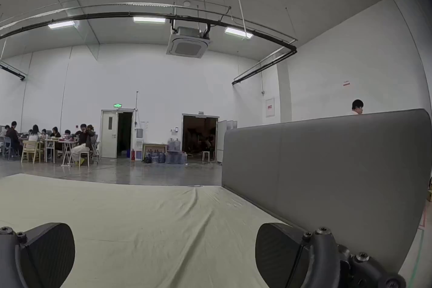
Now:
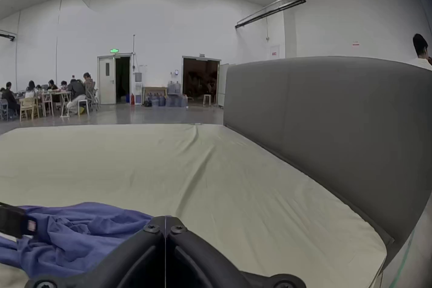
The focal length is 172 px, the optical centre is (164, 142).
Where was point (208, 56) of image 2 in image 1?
[207, 114]
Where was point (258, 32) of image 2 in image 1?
[254, 87]
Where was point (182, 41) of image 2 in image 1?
[182, 98]
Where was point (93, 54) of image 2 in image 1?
[97, 107]
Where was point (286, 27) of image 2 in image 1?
[280, 79]
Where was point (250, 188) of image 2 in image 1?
[245, 250]
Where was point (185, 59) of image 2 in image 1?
[184, 116]
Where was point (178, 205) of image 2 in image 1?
[179, 268]
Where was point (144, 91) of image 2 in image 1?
[145, 147]
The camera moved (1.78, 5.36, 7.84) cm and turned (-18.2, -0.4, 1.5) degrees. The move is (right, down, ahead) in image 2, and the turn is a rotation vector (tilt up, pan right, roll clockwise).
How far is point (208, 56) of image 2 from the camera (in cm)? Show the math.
Match in image 1: (207, 114)
Lens distortion: too large to triangulate
Depth by eye ≈ 668.3 cm
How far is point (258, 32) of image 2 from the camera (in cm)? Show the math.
Match in image 1: (254, 87)
Lens distortion: too large to triangulate
Depth by eye ≈ 637.6 cm
